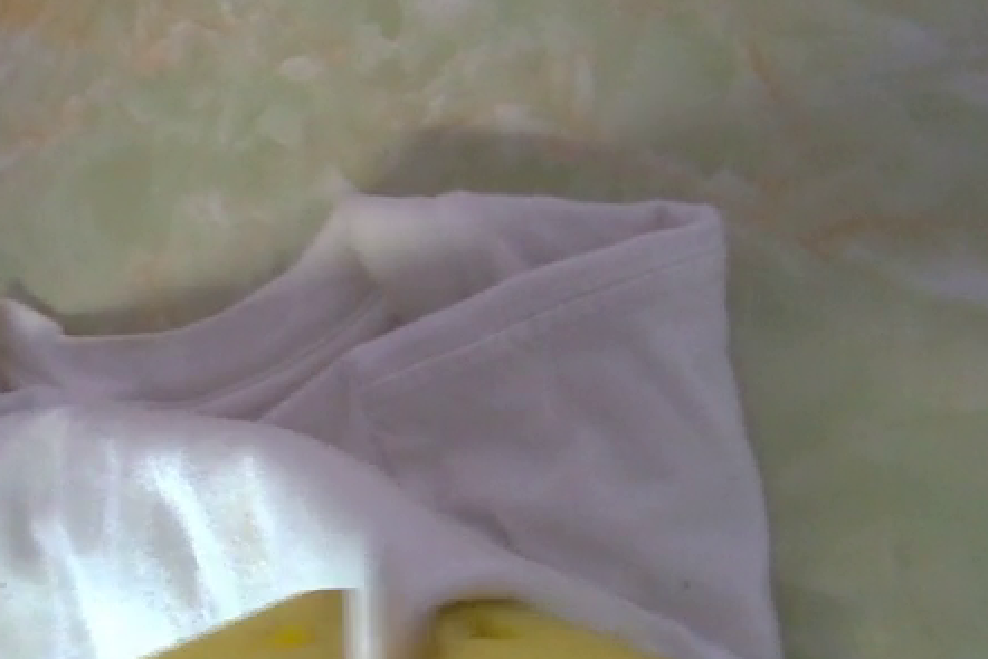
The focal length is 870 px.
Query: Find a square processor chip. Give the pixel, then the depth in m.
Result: Not in view.
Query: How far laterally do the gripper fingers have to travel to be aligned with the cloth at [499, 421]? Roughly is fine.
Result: Right 0.02 m.
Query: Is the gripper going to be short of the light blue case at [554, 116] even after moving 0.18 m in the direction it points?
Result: Not found.
